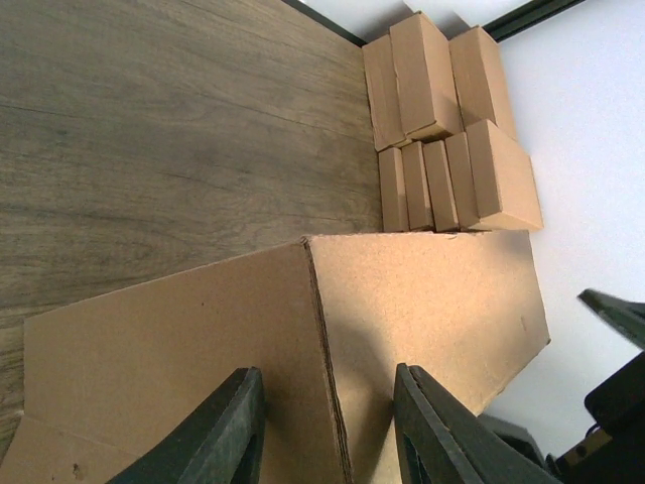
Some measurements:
What is the depth value of the point at <517, 407>, in cm? No need to be exact. Digits only. Answer: 71
Compare the point at <616, 363> with the point at <158, 75>: which one is closer to the camera? Answer: point at <158, 75>
Is the point at <427, 24> nearer to the camera than the point at <197, 403>, or the other way round? Answer: point at <197, 403>
